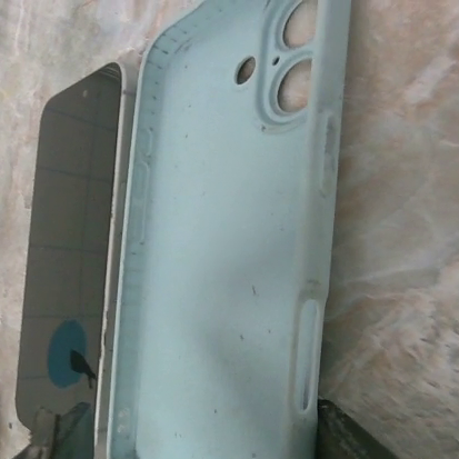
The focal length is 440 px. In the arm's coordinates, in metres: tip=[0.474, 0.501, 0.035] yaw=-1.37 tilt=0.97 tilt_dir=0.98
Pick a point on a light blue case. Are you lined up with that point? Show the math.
Light blue case: pixel (225, 269)
Spot straight below the gripper: (256, 416)
Offset right in the picture ≈ -0.010 m
Offset up in the picture ≈ 0.038 m
Picture right, in the arm's axes = (cos(yaw), sin(yaw)) = (cos(-1.37), sin(-1.37)) = (0.199, -0.980)
Picture up, in the arm's axes = (-sin(yaw), cos(yaw)) = (0.980, 0.199)
Move = offset right × picture right + offset up × picture up = -0.010 × (0.199, -0.980) + 0.038 × (0.980, 0.199) = (0.035, 0.017) m
New position = tip + move = (0.474, 0.501) + (0.035, 0.017) = (0.509, 0.518) m
Length of the move = √(0.035² + 0.017²) = 0.039 m
Lined up (within 0.02 m)? 0.039 ≥ 0.02, so no
